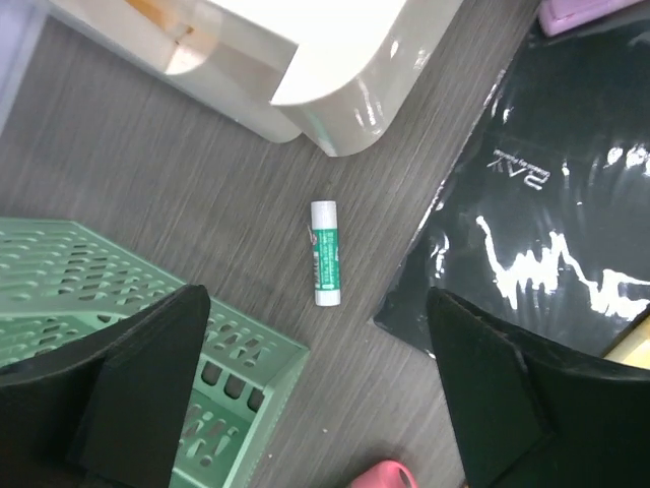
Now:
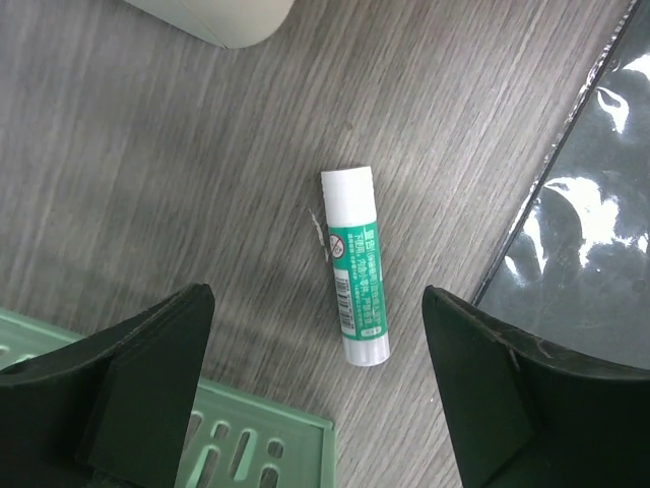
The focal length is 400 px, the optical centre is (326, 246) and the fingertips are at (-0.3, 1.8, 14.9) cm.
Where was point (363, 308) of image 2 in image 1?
[324, 272]
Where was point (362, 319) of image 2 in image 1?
[323, 279]
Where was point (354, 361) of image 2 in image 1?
[318, 302]
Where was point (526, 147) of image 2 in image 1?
[420, 198]
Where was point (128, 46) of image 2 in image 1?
[230, 140]
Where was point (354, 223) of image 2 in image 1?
[323, 228]
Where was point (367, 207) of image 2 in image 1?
[331, 221]
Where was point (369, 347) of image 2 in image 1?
[326, 295]
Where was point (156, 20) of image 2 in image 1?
[245, 130]
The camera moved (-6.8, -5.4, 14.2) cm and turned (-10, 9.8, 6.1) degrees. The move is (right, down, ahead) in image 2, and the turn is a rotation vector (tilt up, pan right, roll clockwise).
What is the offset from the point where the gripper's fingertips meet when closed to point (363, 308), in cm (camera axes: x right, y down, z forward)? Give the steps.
Match in image 1: (324, 272)
Lens distortion: small
With the camera's turn undone = (324, 272) rotated by (10, -9.8, -6.1) degrees = (254, 206)
Disparity in x = 254 − 363 = -109 px
Pixels from centre = 254 − 326 = -72 px
Depth = (focal length × move right − pixels from centre × move ahead) / disparity = (400 × (-6.8) − (-72) × 14.2) / (-109) = (-2720 − (-1022.4)) / (-109) = -1697.6 / (-109) = 15.6 cm
Right of the camera = (x − centre x) × depth / focal length = (363 − 326) × 15.6 / 400 = 1.4 cm
Down from the camera = (y − centre y) × depth / focal length = (308 − 246) × 15.6 / 400 = 2.4 cm
From the fingertips = (right, down, depth) − fingertips = (1.4, 2.4, 15.6) − (-0.3, 1.8, 14.9) = (1.7, 0.6, 0.7) cm
If I closed now, would that point be between the fingertips? yes
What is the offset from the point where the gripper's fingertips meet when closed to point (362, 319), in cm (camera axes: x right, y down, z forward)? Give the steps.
Match in image 1: (323, 279)
Lens distortion: small
With the camera's turn undone = (323, 279) rotated by (10, -9.8, -6.1) degrees = (254, 213)
Disparity in x = 254 − 362 = -108 px
Pixels from centre = 254 − 326 = -72 px
Depth = (focal length × move right − pixels from centre × move ahead) / disparity = (400 × (-6.8) − (-72) × 14.2) / (-108) = (-2720 − (-1022.4)) / (-108) = -1697.6 / (-108) = 15.7 cm
Right of the camera = (x − centre x) × depth / focal length = (362 − 326) × 15.7 / 400 = 1.4 cm
Down from the camera = (y − centre y) × depth / focal length = (319 − 246) × 15.7 / 400 = 2.9 cm
From the fingertips = (right, down, depth) − fingertips = (1.4, 2.9, 15.7) − (-0.3, 1.8, 14.9) = (1.7, 1.1, 0.8) cm
If I closed now, would that point be between the fingertips? maybe
